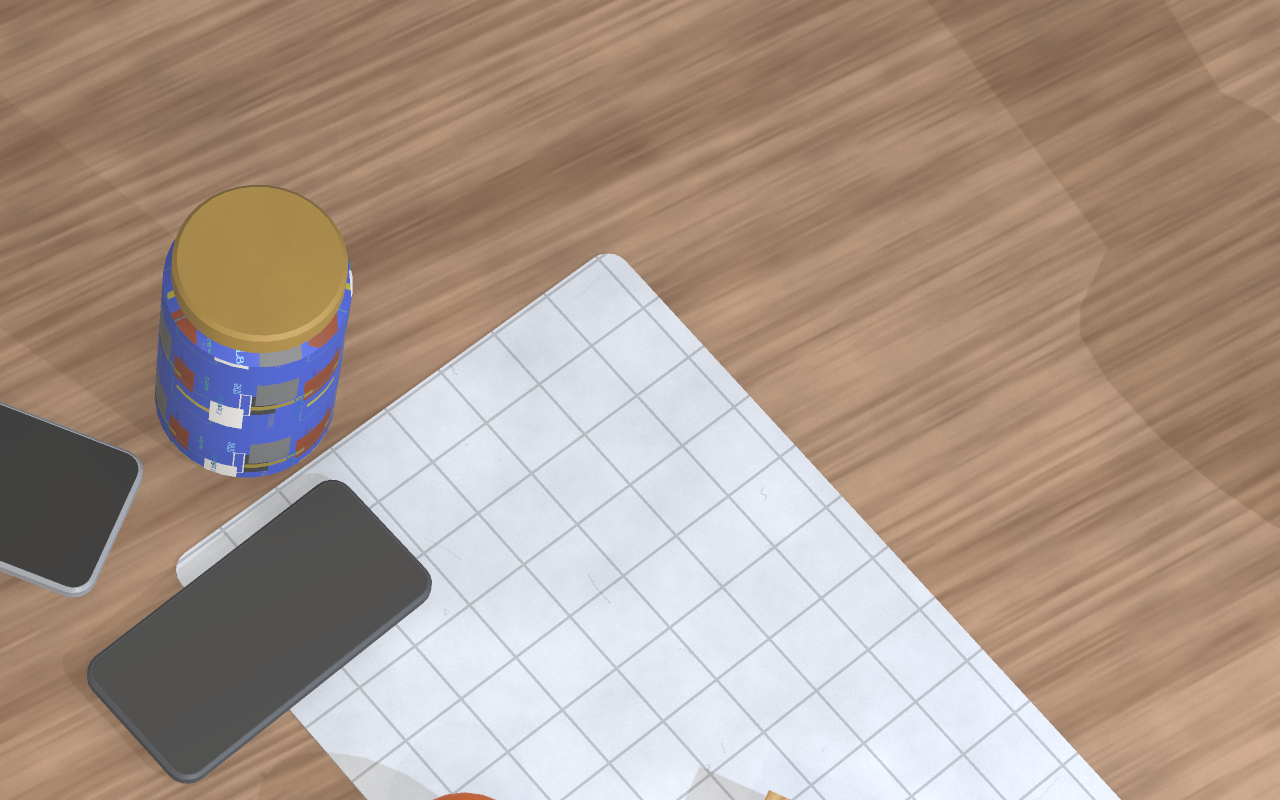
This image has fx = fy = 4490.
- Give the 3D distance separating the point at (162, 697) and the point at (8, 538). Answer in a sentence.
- The distance is about 0.3 feet.
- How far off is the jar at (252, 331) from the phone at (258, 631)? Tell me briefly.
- ~0.5 feet
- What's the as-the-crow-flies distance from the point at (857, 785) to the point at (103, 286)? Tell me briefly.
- About 1.3 feet, straight-line.
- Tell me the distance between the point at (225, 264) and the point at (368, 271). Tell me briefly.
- Looks like 0.6 feet.
